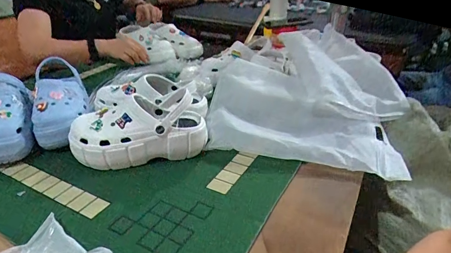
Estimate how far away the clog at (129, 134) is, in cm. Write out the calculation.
Edge pixels: (68, 140), (205, 119)
Actual size ≈ 28.0 cm
Size in pixels = √((205 − 68)² + (140 − 119)²) = 139 px
Focal length ≈ 310 px
Distance = focal length × actual size ÷ size in pixels = 310 × 28.0 ÷ 139 = 62.4 cm
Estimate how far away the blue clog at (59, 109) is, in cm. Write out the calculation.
Edge pixels: (59, 57), (51, 150)
Actual size ≈ 21.2 cm
Size in pixels = √((59 − 51)² + (150 − 57)²) = 93 px
Distance = focal length × actual size ÷ size in pixels = 310 × 21.2 ÷ 93 = 70.7 cm
